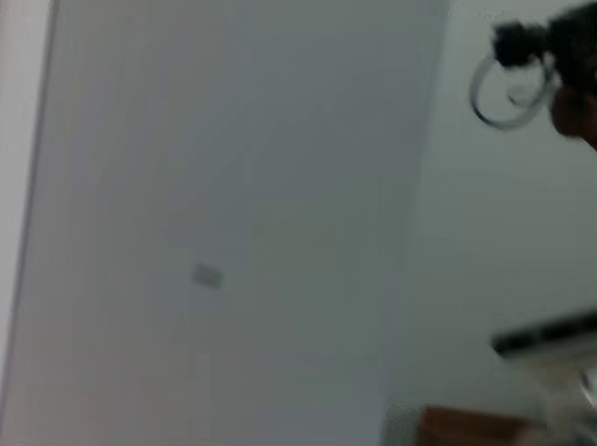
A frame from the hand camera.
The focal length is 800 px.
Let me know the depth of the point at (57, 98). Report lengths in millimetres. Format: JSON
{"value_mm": 782}

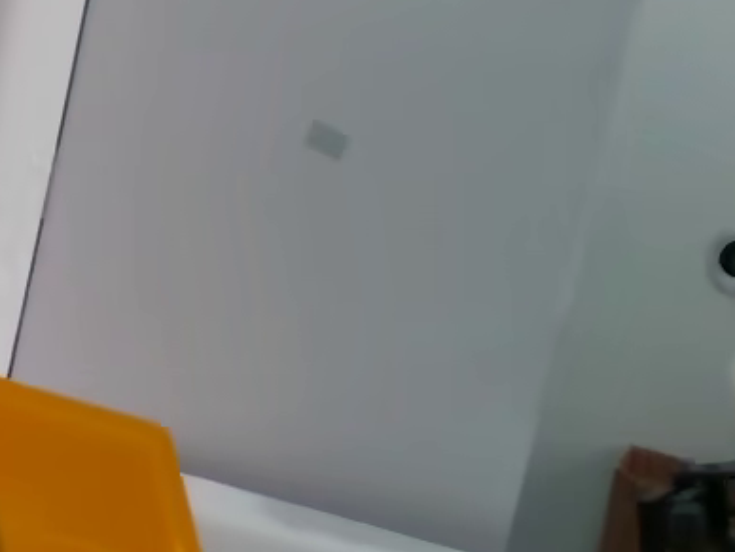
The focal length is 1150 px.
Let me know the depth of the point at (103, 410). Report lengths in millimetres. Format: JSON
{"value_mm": 539}

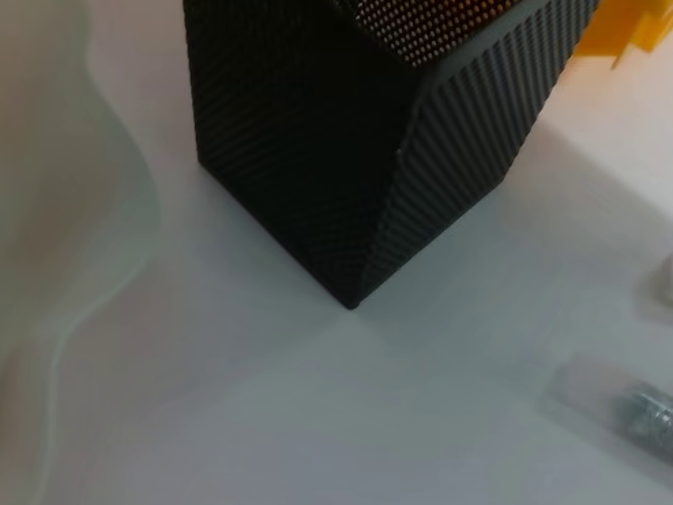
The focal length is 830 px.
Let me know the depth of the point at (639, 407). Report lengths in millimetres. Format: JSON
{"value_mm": 235}

